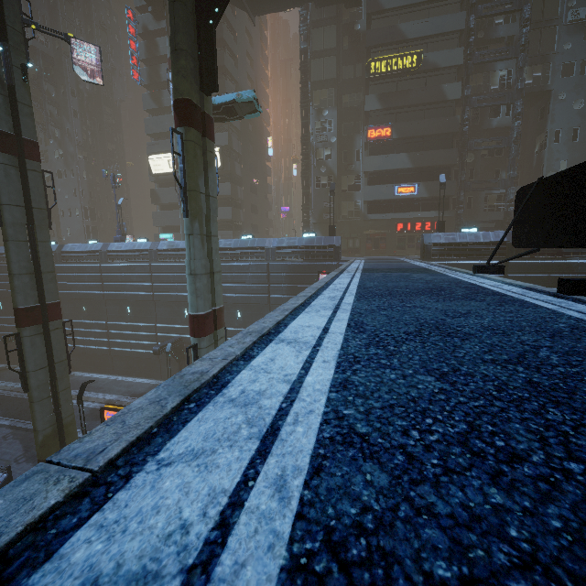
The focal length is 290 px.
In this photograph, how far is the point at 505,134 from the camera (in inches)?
1241

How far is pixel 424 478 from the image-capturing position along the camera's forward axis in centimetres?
115

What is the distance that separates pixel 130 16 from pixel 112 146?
2206cm

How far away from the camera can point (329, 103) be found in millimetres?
32719

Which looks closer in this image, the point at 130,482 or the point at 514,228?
the point at 130,482

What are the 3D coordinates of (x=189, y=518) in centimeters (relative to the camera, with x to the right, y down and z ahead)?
(-35, 77, 100)

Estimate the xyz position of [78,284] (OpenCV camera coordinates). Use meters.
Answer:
(-22.57, -0.91, 30.80)

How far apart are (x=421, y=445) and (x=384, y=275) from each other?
355 inches

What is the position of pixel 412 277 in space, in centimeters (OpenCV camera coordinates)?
(360, -45, 882)

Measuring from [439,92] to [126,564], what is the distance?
3752cm

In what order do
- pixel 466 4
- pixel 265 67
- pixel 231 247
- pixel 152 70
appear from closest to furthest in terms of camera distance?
1. pixel 231 247
2. pixel 466 4
3. pixel 152 70
4. pixel 265 67

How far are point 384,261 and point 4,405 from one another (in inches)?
1353

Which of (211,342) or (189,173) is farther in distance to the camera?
(211,342)

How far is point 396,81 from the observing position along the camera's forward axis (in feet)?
97.5

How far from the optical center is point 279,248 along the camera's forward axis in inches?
1005

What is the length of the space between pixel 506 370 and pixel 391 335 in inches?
41.7

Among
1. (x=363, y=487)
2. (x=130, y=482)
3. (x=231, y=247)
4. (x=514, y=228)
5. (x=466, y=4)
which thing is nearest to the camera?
(x=363, y=487)

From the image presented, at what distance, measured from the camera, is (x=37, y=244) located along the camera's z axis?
54.1 feet

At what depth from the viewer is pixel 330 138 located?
33.1 metres

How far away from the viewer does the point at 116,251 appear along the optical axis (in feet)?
97.4

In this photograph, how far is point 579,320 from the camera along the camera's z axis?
11.5ft

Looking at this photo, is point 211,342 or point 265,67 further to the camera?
point 265,67

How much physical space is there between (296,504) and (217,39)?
47.2 metres
